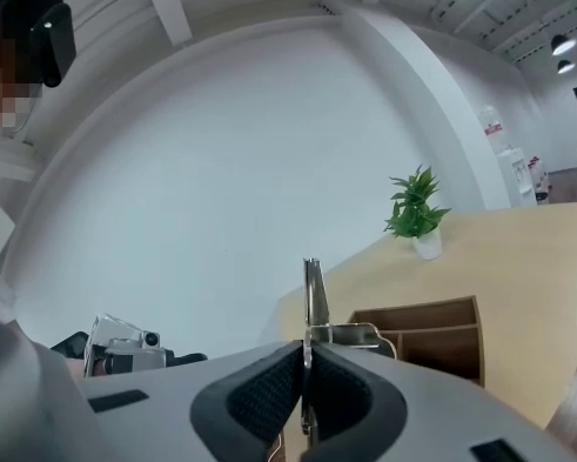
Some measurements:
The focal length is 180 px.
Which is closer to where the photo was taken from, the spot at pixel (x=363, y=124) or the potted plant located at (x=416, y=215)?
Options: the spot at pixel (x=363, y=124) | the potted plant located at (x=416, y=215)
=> the potted plant located at (x=416, y=215)
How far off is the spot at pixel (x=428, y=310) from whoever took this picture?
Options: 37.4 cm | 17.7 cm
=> 17.7 cm
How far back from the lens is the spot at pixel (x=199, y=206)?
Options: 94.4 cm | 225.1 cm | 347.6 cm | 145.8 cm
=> 94.4 cm
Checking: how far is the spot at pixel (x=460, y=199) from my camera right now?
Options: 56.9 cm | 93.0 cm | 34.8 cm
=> 93.0 cm
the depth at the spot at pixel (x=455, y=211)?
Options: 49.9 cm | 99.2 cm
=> 99.2 cm
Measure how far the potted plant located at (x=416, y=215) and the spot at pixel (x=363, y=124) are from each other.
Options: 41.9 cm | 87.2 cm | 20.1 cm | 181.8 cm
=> 87.2 cm
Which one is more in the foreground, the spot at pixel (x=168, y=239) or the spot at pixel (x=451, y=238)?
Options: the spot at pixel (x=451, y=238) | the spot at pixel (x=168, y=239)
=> the spot at pixel (x=451, y=238)
